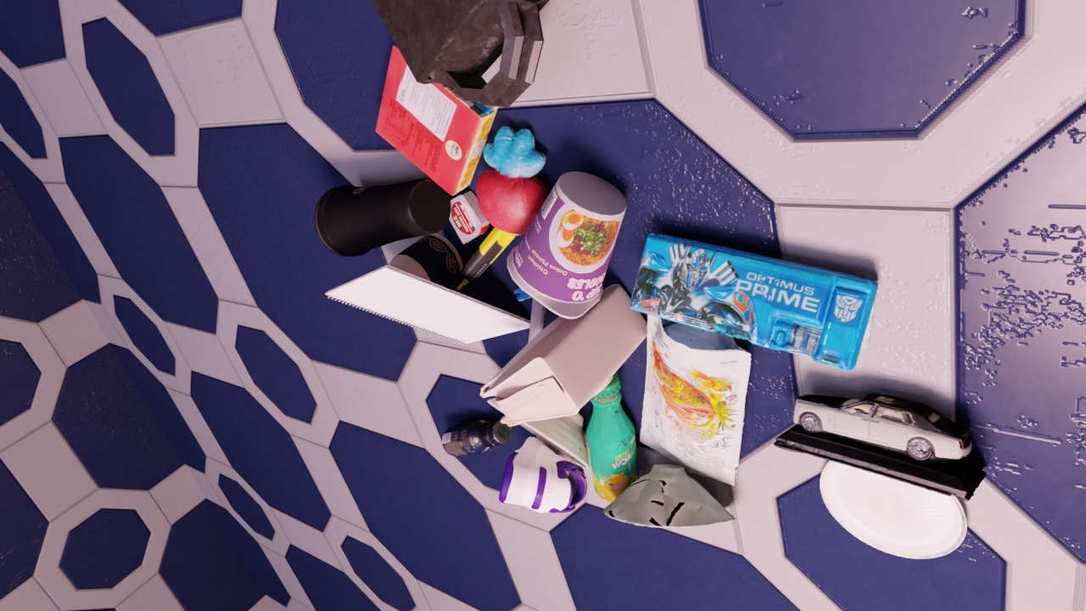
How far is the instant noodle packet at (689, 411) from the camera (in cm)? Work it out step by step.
Opposite edges: (648, 316), (733, 485)
True span ~ 23.6 cm
Span in the image = sqrt((733 - 648)**2 + (485 - 316)**2) = 189 px
Focal length ~ 780 px
Depth = focal length * true span / span in the image = 780 * 23.6 / 189 = 97.4 cm
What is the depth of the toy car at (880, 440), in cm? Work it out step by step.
Opposite edges: (794, 409), (983, 464)
True span ~ 20.4 cm
Span in the image = sqrt((983 - 794)**2 + (464 - 409)**2) = 197 px
Depth = focal length * true span / span in the image = 780 * 20.4 / 197 = 80.8 cm
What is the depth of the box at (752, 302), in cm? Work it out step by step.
Opposite edges: (640, 266), (868, 326)
True span ~ 25.1 cm
Span in the image = sqrt((868 - 640)**2 + (326 - 266)**2) = 236 px
Depth = focal length * true span / span in the image = 780 * 25.1 / 236 = 83.0 cm
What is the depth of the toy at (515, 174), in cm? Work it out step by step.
Opposite edges: (509, 126), (509, 233)
True span ~ 12.9 cm
Span in the image = 233 - 126 = 107 px
Depth = focal length * true span / span in the image = 780 * 12.9 / 107 = 94.0 cm
